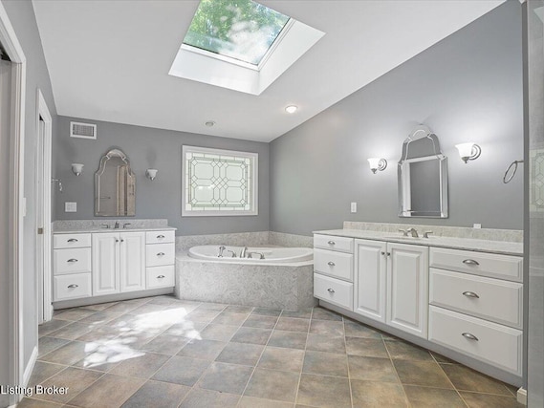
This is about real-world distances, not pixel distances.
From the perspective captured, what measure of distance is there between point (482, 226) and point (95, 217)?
4168 mm

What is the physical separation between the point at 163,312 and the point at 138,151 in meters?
2.20

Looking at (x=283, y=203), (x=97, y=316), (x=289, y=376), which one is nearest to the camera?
(x=289, y=376)

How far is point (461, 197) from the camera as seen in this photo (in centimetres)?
261

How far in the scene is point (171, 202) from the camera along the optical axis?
4253 millimetres

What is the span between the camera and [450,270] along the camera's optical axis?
2124 mm

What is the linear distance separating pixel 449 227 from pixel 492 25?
1.66m

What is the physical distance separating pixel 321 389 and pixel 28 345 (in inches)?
73.2

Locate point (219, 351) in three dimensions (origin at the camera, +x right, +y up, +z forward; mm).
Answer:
(-399, -1114, 2252)

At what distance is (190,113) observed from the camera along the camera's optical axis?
3.83 metres

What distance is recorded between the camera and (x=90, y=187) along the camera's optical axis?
3742 millimetres

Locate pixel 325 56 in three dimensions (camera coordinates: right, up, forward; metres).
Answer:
(0.52, 1.43, 2.91)

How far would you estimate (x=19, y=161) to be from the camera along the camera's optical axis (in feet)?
5.20

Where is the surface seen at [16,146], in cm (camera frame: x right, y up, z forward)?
(-136, 31, 157)

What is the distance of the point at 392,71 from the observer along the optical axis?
10.4 feet

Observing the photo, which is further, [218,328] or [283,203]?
[283,203]

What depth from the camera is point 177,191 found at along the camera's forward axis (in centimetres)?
430

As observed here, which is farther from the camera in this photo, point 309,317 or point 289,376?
point 309,317

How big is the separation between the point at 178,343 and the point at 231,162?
9.85 ft

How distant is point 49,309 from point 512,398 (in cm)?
369

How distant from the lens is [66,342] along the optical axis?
2359mm

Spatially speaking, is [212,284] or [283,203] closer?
[212,284]

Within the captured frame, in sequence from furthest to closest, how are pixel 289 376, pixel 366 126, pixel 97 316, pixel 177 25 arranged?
pixel 366 126 → pixel 97 316 → pixel 177 25 → pixel 289 376
